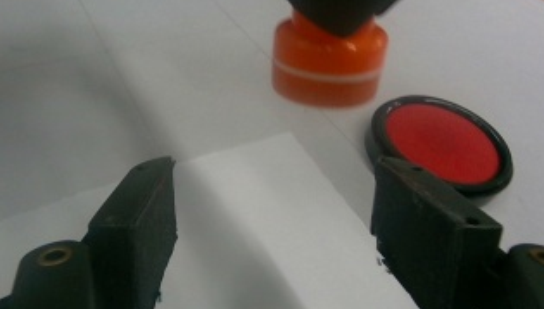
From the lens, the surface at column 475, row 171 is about 18 centimetres away.
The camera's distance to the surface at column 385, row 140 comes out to 19 centimetres.
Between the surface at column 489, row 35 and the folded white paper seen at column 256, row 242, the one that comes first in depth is the folded white paper seen at column 256, row 242.
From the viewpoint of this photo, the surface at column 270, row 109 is 21 centimetres away.
